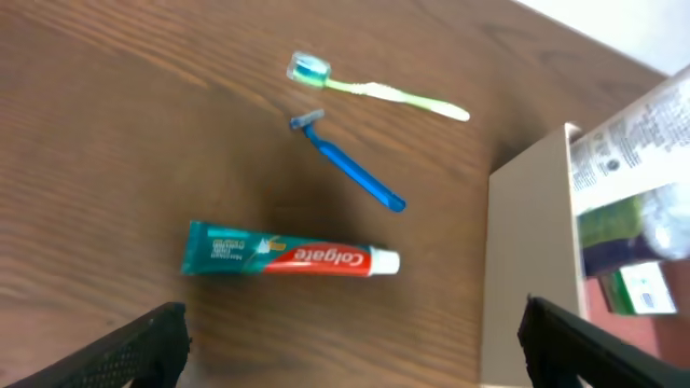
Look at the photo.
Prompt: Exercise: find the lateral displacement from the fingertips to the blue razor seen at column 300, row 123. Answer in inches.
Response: 1.5 in to the left

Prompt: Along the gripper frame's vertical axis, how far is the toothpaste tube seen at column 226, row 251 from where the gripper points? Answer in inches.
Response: 2.4 in down

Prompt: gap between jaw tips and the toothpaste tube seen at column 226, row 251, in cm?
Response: about 15.3 cm

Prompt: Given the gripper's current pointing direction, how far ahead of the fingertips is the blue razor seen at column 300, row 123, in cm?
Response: about 20.5 cm

